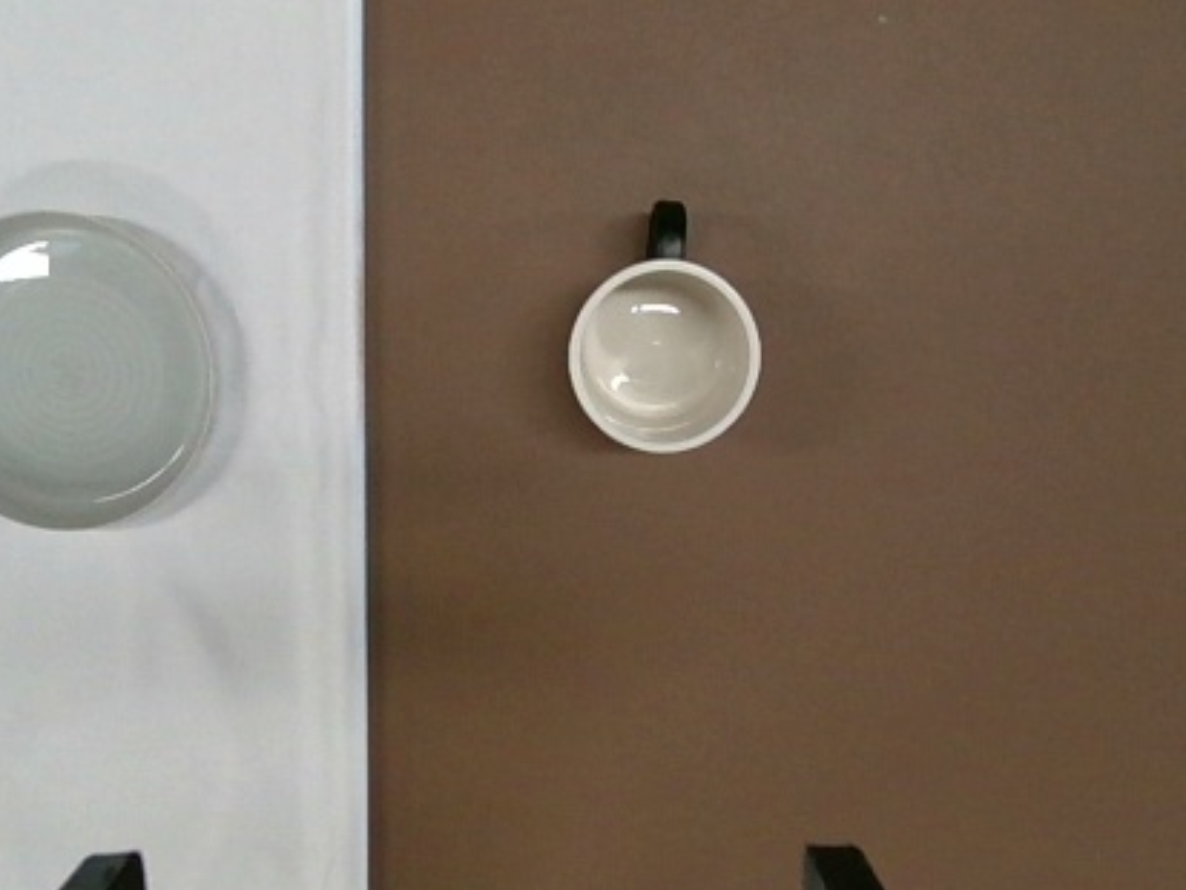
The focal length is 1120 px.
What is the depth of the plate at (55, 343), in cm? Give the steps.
Physical span ~ 18.2 cm
Edge pixels: (57, 213), (57, 526)
Span in the image = 526 - 213 = 313 px
Depth = focal length * physical span / span in the image = 1120 * 18.2 / 313 = 65.1 cm
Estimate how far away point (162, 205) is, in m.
0.634
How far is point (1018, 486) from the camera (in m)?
0.638
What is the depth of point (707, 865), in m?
0.686
